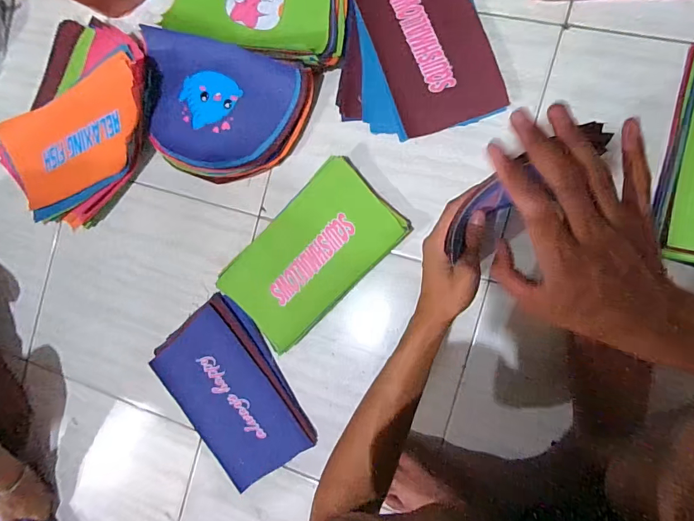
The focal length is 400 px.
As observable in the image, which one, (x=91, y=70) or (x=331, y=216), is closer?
(x=331, y=216)

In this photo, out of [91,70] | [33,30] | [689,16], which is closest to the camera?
[689,16]

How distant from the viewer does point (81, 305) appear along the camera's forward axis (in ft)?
2.656

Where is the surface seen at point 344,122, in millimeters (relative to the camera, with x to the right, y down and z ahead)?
(-4, -229, 653)

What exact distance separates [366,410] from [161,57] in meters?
0.651

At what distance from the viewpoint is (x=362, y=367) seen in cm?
66.1

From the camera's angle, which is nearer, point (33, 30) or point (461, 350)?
point (461, 350)

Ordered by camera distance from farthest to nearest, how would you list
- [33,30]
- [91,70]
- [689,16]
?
[33,30] > [91,70] > [689,16]

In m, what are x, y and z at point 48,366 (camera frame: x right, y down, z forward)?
(-0.603, 0.213, 0.814)

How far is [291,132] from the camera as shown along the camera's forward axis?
2.164 ft

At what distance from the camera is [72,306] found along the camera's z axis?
32.06 inches

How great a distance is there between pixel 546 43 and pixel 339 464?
65.9 centimetres

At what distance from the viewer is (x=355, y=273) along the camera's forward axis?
650 mm

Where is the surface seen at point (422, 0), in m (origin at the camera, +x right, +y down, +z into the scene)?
(0.122, -0.416, 0.626)

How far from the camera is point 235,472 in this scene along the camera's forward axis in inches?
27.03

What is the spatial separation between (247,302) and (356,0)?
529 mm

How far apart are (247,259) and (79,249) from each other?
1.297ft

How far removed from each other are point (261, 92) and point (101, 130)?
0.320 m

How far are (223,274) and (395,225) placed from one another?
11.74 inches

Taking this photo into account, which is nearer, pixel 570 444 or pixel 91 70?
pixel 570 444

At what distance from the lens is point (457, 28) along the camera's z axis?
2.023 feet

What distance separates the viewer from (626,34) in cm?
57.6

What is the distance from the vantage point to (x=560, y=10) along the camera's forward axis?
0.591 metres
